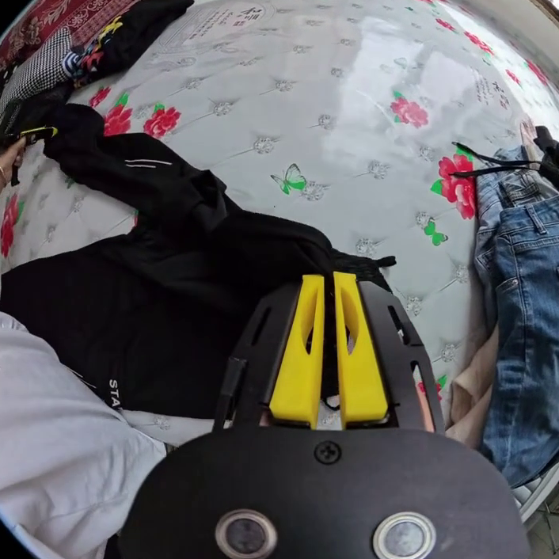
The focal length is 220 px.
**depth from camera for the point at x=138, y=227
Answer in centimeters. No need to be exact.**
The z-distance from the camera to the point at x=138, y=227 is 42 cm.

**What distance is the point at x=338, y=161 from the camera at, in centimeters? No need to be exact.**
The point at x=338, y=161 sits 41 cm from the camera.

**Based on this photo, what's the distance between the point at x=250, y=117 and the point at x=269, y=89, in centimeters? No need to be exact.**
The direct distance between the point at x=250, y=117 and the point at x=269, y=89 works out to 10 cm.

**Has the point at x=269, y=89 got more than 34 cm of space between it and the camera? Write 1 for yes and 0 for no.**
1

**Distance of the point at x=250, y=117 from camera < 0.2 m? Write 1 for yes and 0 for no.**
0

